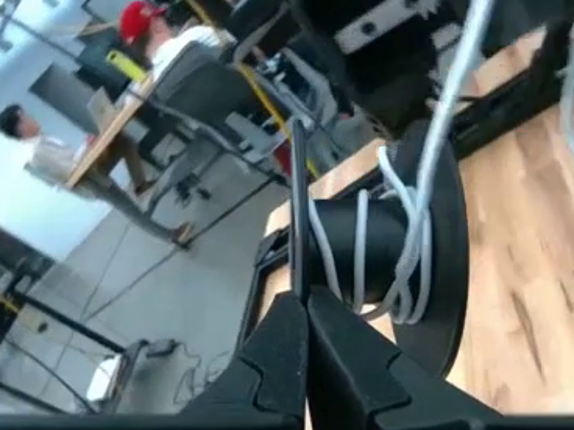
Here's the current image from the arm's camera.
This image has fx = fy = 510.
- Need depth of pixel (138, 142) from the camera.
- Roughly 11.6 ft from the viewpoint.
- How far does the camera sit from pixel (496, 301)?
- Looks like 1.6 ft.
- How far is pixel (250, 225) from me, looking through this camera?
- Maybe 10.4 ft.
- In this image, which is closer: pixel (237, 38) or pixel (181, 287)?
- Pixel (237, 38) is closest.
